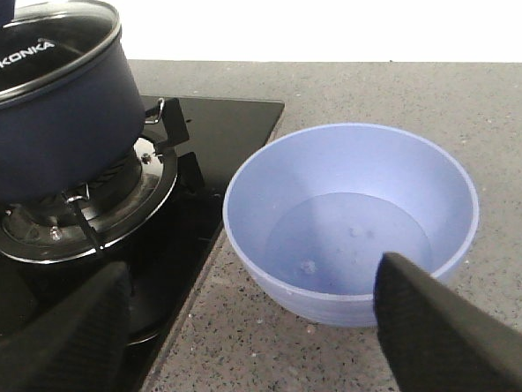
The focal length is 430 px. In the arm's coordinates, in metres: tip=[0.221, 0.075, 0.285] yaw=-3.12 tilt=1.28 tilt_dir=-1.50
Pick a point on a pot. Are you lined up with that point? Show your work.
Pot: pixel (55, 107)
Where the gripper would land if lowered straight down: below the picture
Gap right in the picture: about -0.131 m
Gap up in the picture: about 0.178 m
Picture right, in the arm's axes = (cos(yaw), sin(yaw)) = (cos(-3.12), sin(-3.12)) = (-1.000, -0.022)
Picture up, in the arm's axes = (-sin(yaw), cos(yaw)) = (0.022, -1.000)
Move = gap right * picture right + gap up * picture up = -0.131 * (-1.000, -0.022) + 0.178 * (0.022, -1.000) = (0.135, -0.175) m
Goal = tip + move = (0.221, 0.075) + (0.135, -0.175) = (0.356, -0.100) m
Length of the move = sqrt(0.135^2 + (-0.175)^2) = 0.221 m
Lined up (within 0.02 m)? 0.221 >= 0.02, so no
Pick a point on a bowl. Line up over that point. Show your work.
Bowl: pixel (331, 197)
Where the gripper would land if lowered straight down: below the picture
Gap right in the picture: about 0.039 m
Gap up in the picture: about 0.180 m
Picture right, in the arm's axes = (cos(yaw), sin(yaw)) = (cos(-3.12), sin(-3.12)) = (-1.000, -0.022)
Picture up, in the arm's axes = (-sin(yaw), cos(yaw)) = (0.022, -1.000)
Move = gap right * picture right + gap up * picture up = 0.039 * (-1.000, -0.022) + 0.180 * (0.022, -1.000) = (-0.035, -0.181) m
Goal = tip + move = (0.221, 0.075) + (-0.035, -0.181) = (0.186, -0.106) m
Length of the move = sqrt((-0.035)^2 + (-0.181)^2) = 0.184 m
Lined up before the move (within 0.02 m)? 0.184 >= 0.02, so no
